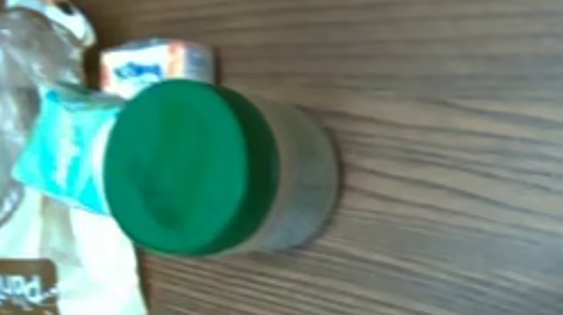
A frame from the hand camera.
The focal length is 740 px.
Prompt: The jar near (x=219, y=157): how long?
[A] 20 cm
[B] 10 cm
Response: B

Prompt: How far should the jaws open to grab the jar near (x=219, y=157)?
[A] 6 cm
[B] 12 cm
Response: A

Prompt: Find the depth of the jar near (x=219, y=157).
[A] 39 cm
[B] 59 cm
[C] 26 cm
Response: C

